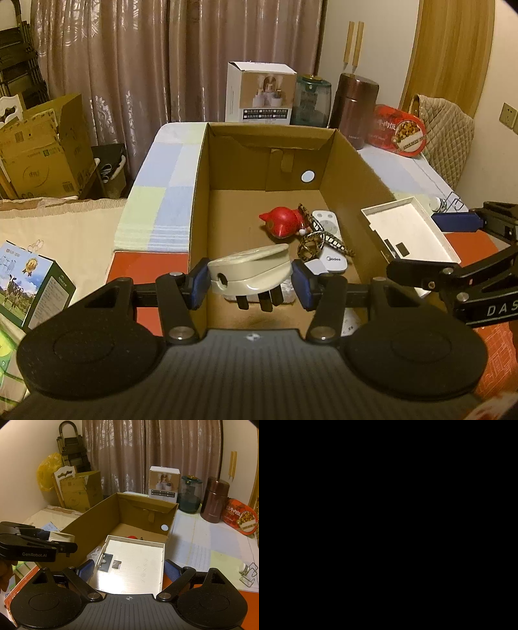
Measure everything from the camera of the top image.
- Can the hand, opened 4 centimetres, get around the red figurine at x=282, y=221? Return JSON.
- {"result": false}
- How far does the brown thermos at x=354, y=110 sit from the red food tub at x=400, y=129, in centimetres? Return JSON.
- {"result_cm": 18.2}
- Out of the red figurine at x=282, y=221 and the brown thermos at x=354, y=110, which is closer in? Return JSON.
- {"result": "red figurine"}
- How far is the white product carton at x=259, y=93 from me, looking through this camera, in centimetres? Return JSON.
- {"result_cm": 49.0}
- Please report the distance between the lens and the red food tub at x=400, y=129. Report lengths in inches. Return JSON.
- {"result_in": 23.3}
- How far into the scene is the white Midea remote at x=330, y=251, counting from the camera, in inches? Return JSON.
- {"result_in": 12.7}
